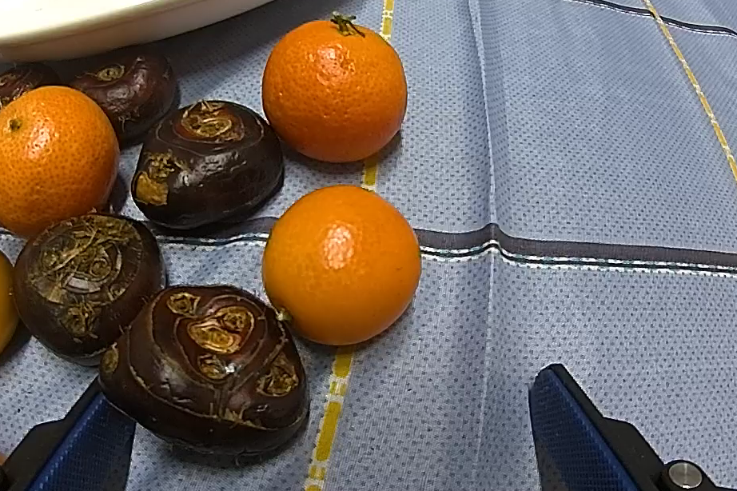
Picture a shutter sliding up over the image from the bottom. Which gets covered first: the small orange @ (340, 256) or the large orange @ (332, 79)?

The small orange

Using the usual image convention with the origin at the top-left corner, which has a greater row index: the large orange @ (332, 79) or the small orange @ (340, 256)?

The small orange

